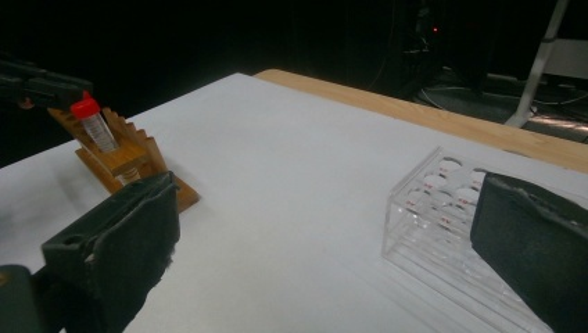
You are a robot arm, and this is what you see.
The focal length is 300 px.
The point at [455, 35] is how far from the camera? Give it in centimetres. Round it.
About 182 cm
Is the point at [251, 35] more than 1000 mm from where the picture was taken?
Yes
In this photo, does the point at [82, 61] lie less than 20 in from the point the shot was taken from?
No
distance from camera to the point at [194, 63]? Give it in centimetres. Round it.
About 121 cm
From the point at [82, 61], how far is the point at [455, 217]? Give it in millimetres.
About 1054 mm
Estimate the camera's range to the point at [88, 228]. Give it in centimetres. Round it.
About 6 cm
